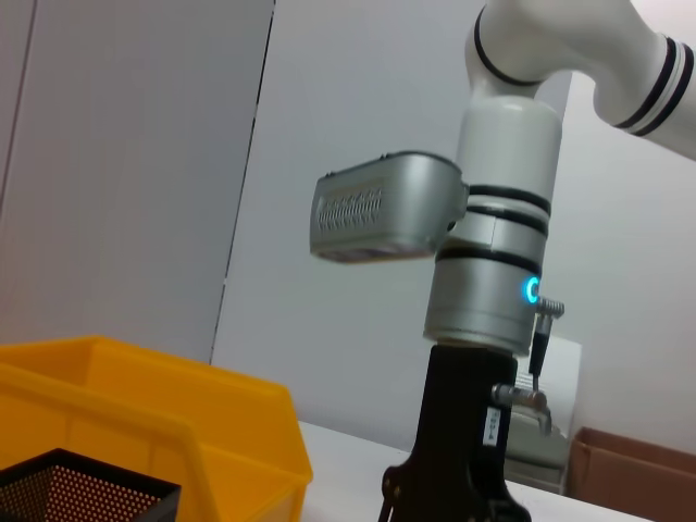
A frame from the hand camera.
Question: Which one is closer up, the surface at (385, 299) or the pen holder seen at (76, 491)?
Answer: The pen holder seen at (76, 491).

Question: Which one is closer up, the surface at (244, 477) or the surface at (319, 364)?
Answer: The surface at (244, 477).

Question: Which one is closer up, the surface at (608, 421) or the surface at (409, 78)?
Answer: The surface at (409, 78).

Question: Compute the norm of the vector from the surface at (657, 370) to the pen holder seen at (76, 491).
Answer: 2.163 meters.

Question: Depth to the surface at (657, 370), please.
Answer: 2.150 meters.

